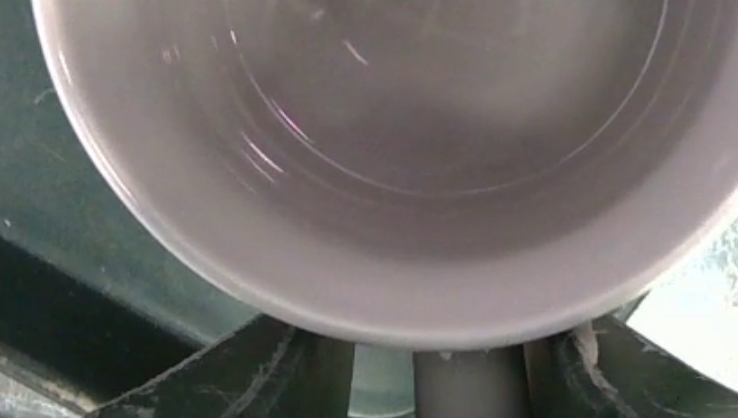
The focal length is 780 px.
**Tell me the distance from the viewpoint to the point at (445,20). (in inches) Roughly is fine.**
Looks like 5 inches.

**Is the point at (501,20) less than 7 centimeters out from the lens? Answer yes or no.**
no

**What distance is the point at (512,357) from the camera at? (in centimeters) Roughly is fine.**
It's 11 centimeters away.

